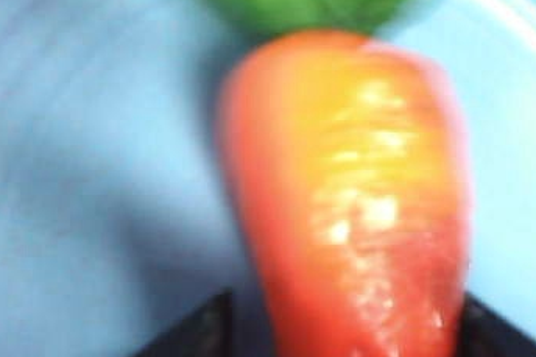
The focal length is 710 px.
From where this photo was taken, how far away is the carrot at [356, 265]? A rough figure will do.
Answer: Close to 12 centimetres.
